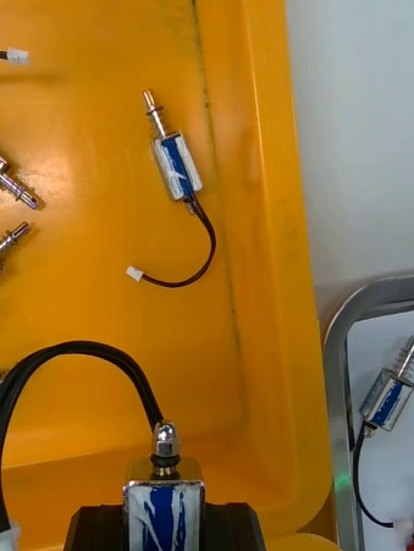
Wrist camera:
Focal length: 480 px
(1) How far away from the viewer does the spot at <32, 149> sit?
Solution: 231 mm
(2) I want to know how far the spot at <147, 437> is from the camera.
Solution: 259 mm
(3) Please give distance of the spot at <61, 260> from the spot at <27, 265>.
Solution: 17 mm
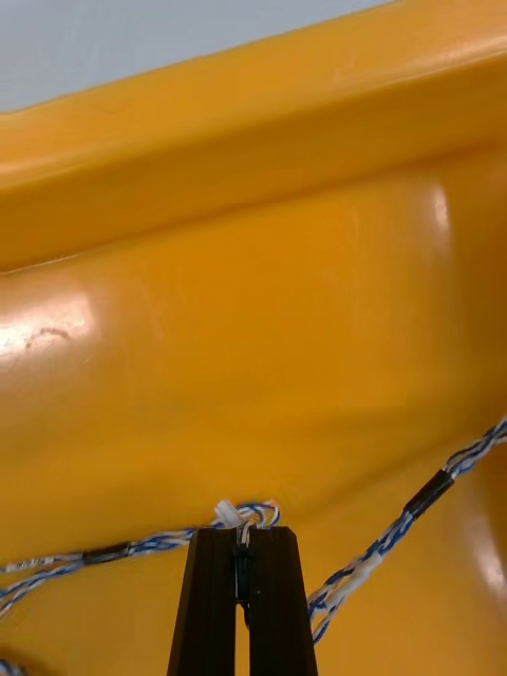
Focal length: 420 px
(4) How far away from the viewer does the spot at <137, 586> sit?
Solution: 168 mm
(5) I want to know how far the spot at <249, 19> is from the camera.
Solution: 143 mm
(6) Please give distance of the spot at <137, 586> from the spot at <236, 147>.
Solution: 167 mm
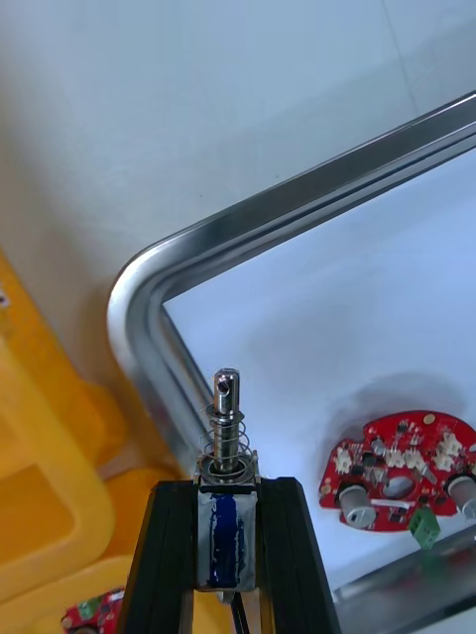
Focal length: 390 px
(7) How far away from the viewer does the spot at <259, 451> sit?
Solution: 216 mm
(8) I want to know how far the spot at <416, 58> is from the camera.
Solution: 177 mm
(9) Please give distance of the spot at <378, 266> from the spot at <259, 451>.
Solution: 118 mm
